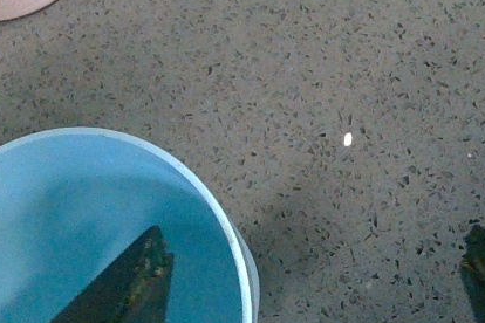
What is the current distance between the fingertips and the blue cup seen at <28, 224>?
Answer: About 3.0 in.
